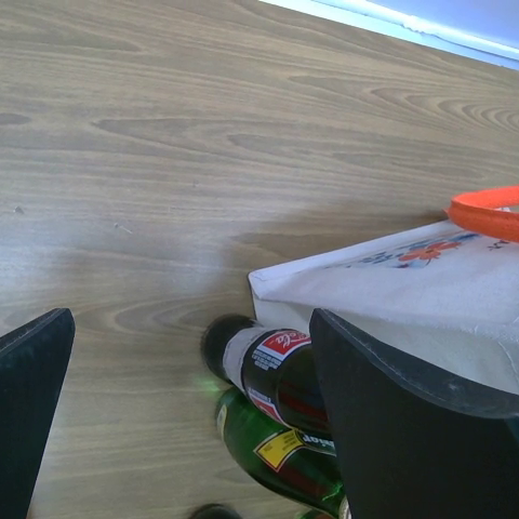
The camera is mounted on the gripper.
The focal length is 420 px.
Input: Which way should I jog the tool to line it up with the orange handle at (508, 216), left or right?
Output: right
Input: How far does the hand have to reach forward to get level with the orange handle at (508, 216)? Measure in mm. Just the number.
Output: 92
